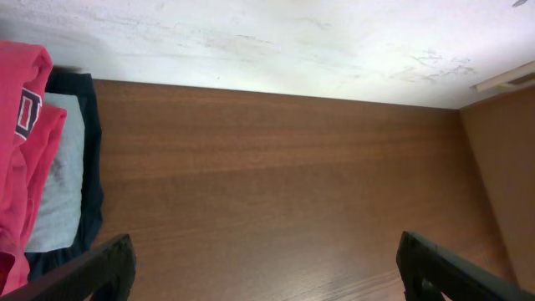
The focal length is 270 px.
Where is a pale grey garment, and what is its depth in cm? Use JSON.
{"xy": [58, 216], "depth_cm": 27.7}
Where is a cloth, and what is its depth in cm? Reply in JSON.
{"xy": [32, 120], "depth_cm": 22.7}
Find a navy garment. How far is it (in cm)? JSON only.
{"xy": [68, 83], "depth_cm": 33.7}
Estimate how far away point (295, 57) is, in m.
0.436
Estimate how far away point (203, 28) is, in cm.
33.6
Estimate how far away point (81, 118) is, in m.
0.308
